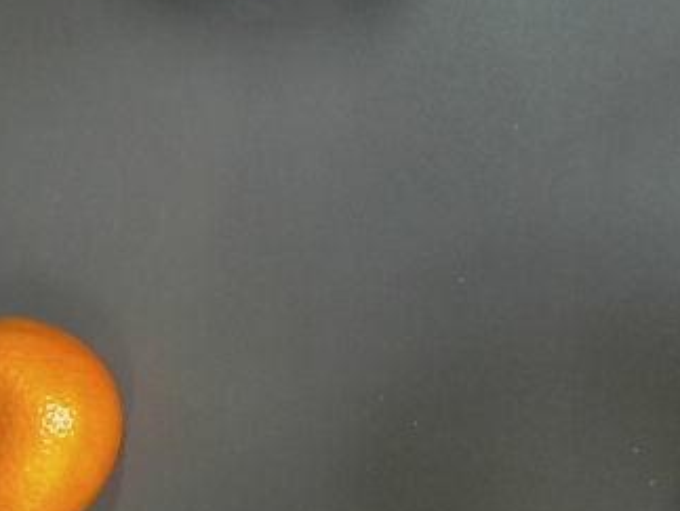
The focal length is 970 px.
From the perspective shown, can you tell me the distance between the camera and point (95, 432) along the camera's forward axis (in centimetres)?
31.3

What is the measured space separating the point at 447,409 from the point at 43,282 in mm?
153

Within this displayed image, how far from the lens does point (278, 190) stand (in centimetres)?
35.4

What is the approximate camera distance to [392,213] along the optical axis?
348 millimetres

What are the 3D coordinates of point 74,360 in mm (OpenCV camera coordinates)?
(-85, 34, 317)

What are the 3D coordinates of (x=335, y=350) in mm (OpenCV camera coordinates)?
(-1, 33, 343)

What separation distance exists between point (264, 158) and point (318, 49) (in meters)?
0.045

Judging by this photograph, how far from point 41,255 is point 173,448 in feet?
0.283

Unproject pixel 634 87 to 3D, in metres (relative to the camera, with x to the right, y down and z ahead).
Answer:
(0.105, -0.060, 0.346)

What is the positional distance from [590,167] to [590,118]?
0.058ft

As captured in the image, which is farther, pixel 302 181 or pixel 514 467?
pixel 302 181

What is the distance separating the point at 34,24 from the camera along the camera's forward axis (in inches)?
14.78

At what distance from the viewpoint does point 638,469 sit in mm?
324

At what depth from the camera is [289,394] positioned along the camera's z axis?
34.2 cm

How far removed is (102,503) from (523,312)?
0.162m

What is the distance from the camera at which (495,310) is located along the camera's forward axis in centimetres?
33.8

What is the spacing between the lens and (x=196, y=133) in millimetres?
361

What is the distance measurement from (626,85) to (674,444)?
0.128 meters

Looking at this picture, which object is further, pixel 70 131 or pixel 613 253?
pixel 70 131

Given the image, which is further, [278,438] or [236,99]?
[236,99]

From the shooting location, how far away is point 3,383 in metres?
0.301
